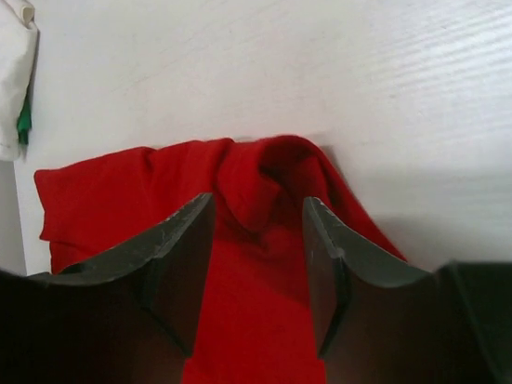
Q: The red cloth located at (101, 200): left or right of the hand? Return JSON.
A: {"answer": "left"}
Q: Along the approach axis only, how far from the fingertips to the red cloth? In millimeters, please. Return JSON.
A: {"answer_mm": 146}
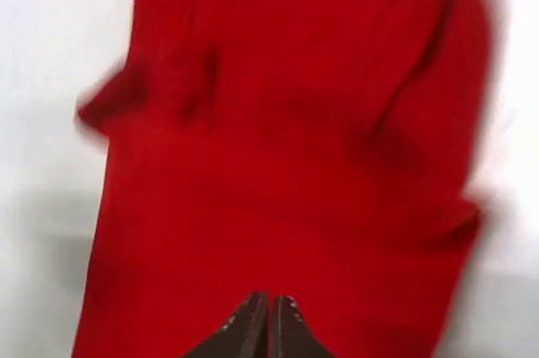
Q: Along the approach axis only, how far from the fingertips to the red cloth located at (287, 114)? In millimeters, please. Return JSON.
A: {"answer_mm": 128}
